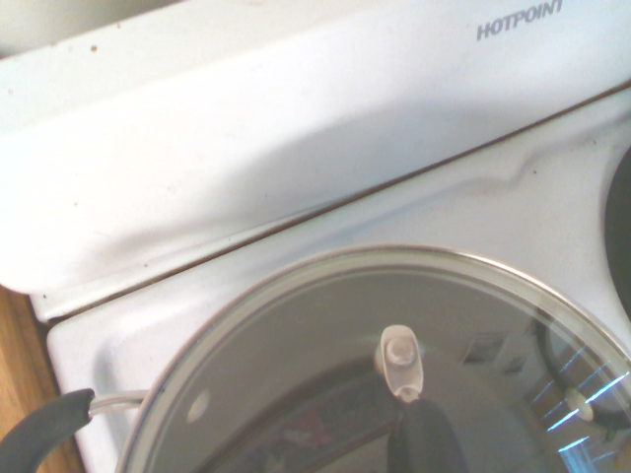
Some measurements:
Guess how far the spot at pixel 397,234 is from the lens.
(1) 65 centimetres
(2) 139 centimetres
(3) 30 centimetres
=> 3
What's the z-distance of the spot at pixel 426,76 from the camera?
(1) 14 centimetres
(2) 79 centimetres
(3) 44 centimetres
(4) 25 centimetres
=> 4
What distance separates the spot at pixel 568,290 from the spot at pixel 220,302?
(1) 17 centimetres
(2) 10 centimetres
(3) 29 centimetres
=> 1
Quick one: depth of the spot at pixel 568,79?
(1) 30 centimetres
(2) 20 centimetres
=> 1
